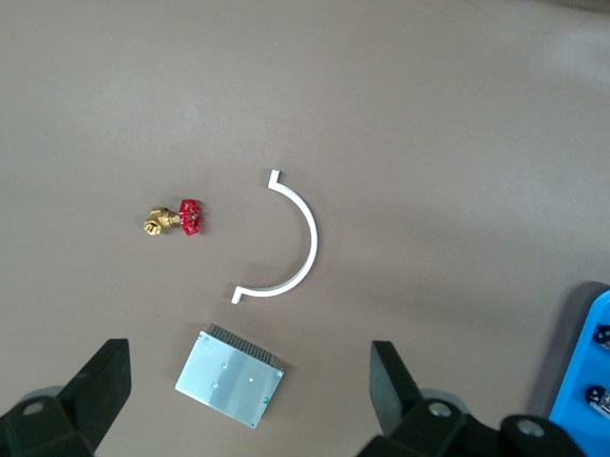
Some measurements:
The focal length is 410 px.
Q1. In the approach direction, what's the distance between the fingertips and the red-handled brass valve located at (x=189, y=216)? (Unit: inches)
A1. 15.4 inches

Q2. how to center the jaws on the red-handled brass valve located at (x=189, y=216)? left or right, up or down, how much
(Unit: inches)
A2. 4.2 inches left / 0.6 inches up

